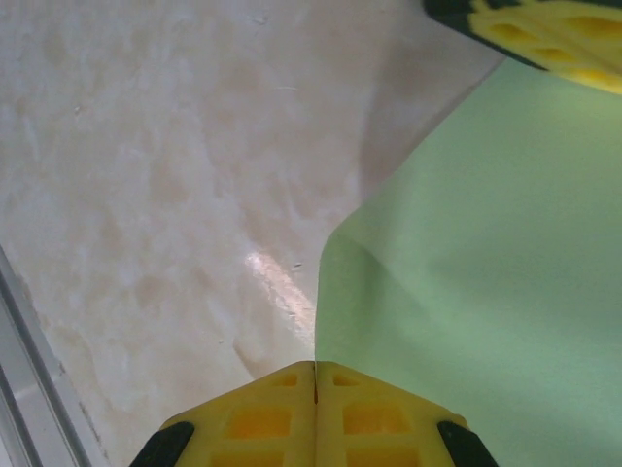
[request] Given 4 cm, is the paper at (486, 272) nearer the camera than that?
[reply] no
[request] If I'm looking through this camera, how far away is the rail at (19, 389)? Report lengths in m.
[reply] 0.191 m
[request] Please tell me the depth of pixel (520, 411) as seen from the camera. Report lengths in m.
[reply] 0.099 m
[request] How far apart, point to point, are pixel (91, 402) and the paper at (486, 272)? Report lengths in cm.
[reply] 17.0 cm
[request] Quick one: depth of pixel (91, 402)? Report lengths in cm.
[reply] 16.7 cm
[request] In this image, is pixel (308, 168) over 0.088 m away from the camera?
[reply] yes
